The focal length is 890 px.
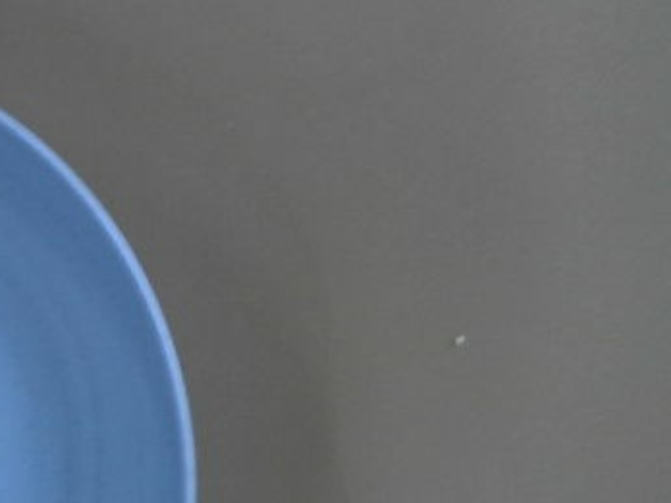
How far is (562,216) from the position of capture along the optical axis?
252 mm

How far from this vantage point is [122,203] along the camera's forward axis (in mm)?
248

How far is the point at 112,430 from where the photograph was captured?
0.236m

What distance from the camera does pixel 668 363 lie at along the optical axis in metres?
0.252

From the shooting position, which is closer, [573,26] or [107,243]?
[107,243]

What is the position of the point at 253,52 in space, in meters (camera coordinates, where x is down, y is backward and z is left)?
(-0.056, -0.249, 0.023)

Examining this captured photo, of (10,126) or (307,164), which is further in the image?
(307,164)

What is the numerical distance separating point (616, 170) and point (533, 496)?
9.0 cm

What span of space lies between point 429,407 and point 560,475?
0.038 m

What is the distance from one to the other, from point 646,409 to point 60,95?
0.182 metres

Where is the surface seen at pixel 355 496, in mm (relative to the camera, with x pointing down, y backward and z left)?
(66, -250, -5)

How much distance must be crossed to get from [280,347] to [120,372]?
45 mm

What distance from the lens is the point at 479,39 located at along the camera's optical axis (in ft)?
0.824

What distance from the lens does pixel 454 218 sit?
25.1 cm

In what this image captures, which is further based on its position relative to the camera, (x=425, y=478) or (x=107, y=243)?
(x=425, y=478)

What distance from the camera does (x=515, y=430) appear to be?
0.251m

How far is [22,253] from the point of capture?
0.238 metres

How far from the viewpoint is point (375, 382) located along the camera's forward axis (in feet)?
0.820

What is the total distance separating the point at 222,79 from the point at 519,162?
85mm

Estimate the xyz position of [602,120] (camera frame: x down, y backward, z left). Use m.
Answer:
(-0.036, -0.252, -0.072)

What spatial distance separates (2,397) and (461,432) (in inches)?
4.96
